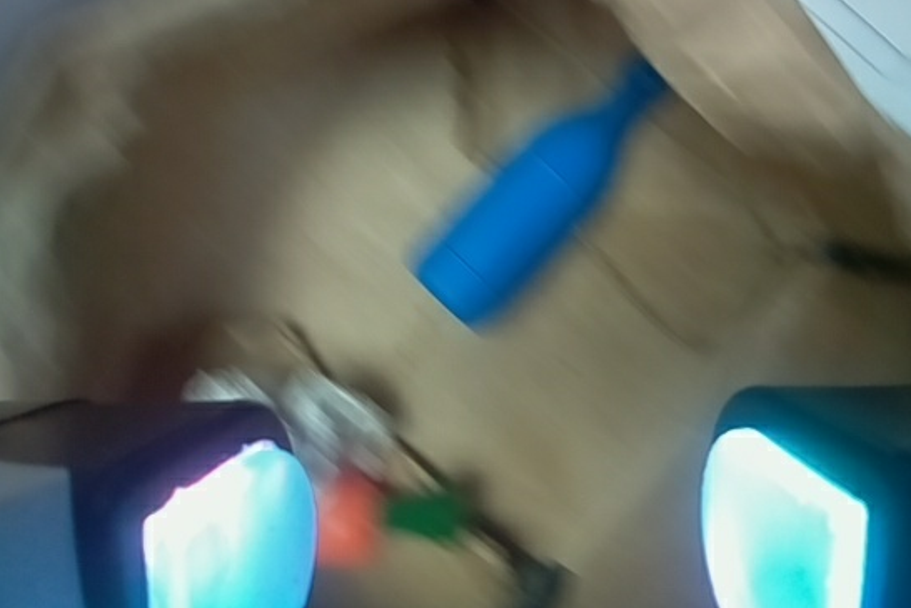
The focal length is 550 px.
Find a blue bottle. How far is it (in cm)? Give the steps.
Position in the image: (553, 182)
Edges: (514, 156), (584, 217)
Apparent size = sqrt((584 - 514)**2 + (217 - 156)**2) = 93 px
Actual size ~ 3.1 cm
Depth = focal length * actual size / apparent size = 550 * 3.1 / 93 = 18.3 cm
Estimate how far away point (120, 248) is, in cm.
17.9
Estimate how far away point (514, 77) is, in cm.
20.3
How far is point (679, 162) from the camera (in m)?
0.20
